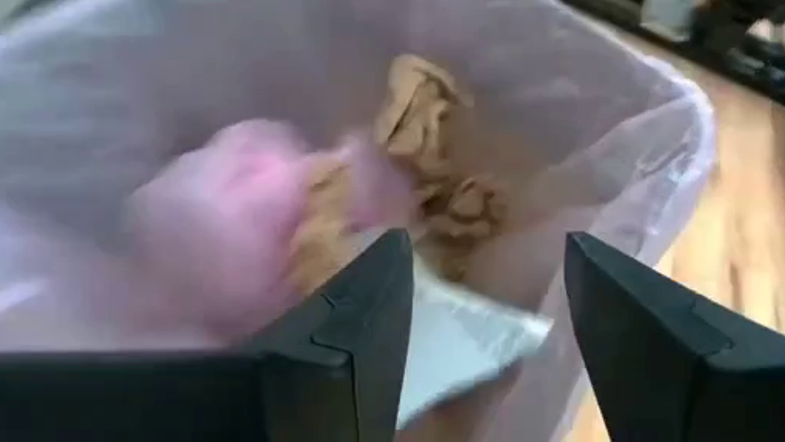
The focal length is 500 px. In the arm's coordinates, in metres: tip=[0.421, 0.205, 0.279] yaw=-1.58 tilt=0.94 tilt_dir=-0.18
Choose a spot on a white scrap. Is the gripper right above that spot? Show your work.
White scrap: at (465, 339)
Going straight down, the gripper lands at: (442, 331)
Offset right in the picture ≈ 0.008 m
Offset up in the picture ≈ -0.002 m
Picture right, in the arm's axes = (cos(yaw), sin(yaw)) = (cos(-1.58), sin(-1.58)) = (-0.009, -1.000)
Picture up, in the arm's axes = (-sin(yaw), cos(yaw)) = (1.000, -0.009)
Move = offset right · picture right + offset up · picture up = 0.008 · (-0.009, -1.000) + (-0.002) · (1.000, -0.009) = (-0.002, -0.008) m
New position = tip + move = (0.421, 0.205) + (-0.002, -0.008) = (0.419, 0.197) m
Distance to move = √((-0.002)² + (-0.008)²) = 0.008 m
Lined up (within 0.02 m)? 0.008 < 0.02, so yes
